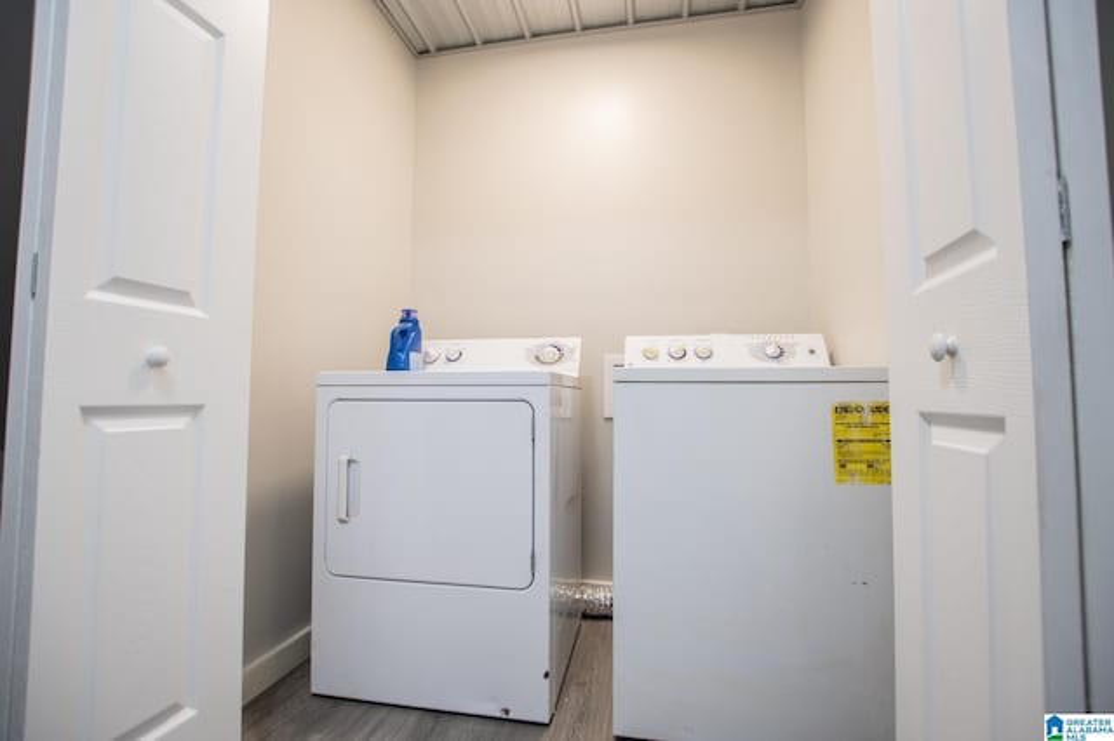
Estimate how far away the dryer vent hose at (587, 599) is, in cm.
192.1
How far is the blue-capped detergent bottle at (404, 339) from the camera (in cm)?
173.0
